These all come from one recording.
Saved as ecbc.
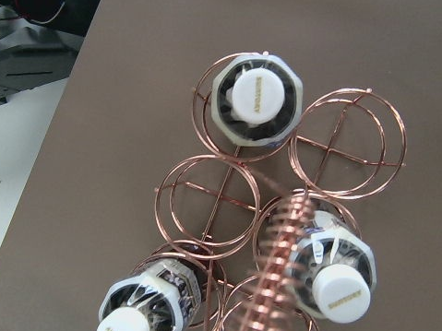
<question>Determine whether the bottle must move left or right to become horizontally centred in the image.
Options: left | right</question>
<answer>left</answer>
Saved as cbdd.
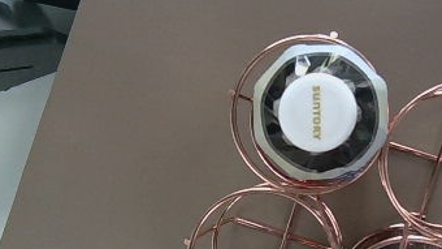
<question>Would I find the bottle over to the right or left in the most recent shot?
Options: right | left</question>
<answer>right</answer>
